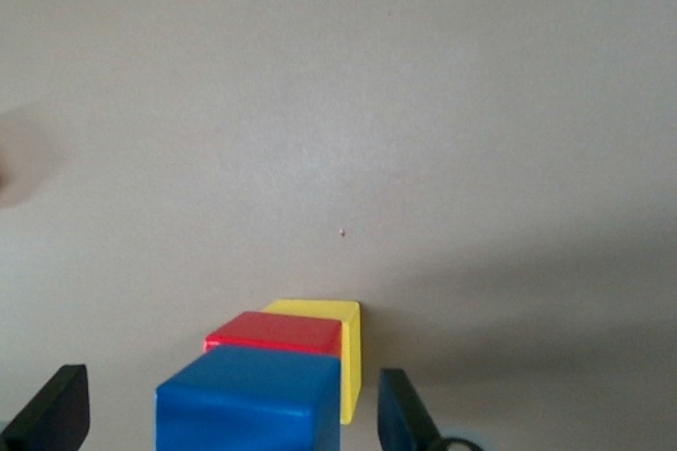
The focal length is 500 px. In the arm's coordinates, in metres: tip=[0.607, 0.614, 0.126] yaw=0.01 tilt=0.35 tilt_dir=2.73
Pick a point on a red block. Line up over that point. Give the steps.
Red block: pixel (273, 334)
Spot straight below the gripper: (238, 381)
Gap right in the picture: about -0.001 m
Gap up in the picture: about 0.006 m
Picture right, in the arm's axes = (cos(yaw), sin(yaw)) = (cos(0.01), sin(0.01)) = (1.000, 0.010)
Picture up, in the arm's axes = (-sin(yaw), cos(yaw)) = (-0.010, 1.000)
Move = gap right * picture right + gap up * picture up = -0.001 * (1.000, 0.010) + 0.006 * (-0.010, 1.000) = (-0.001, 0.006) m
Goal = tip + move = (0.607, 0.614) + (-0.001, 0.006) = (0.606, 0.620) m
Length of the move = sqrt((-0.001)^2 + 0.006^2) = 0.006 m
Already lined up (within 0.02 m)? 0.006 < 0.02, so yes
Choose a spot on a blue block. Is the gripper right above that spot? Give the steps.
Blue block: pixel (251, 428)
Spot straight below the gripper: (238, 381)
Gap right in the picture: about 0.012 m
Gap up in the picture: about -0.005 m
Picture right, in the arm's axes = (cos(yaw), sin(yaw)) = (cos(0.01), sin(0.01)) = (1.000, 0.010)
Picture up, in the arm's axes = (-sin(yaw), cos(yaw)) = (-0.010, 1.000)
Move = gap right * picture right + gap up * picture up = 0.012 * (1.000, 0.010) + (-0.005) * (-0.010, 1.000) = (0.012, -0.005) m
Goal = tip + move = (0.607, 0.614) + (0.012, -0.005) = (0.619, 0.609) m
Length of the move = sqrt(0.012^2 + (-0.005)^2) = 0.013 m
Lined up (within 0.02 m)? 0.013 < 0.02, so yes
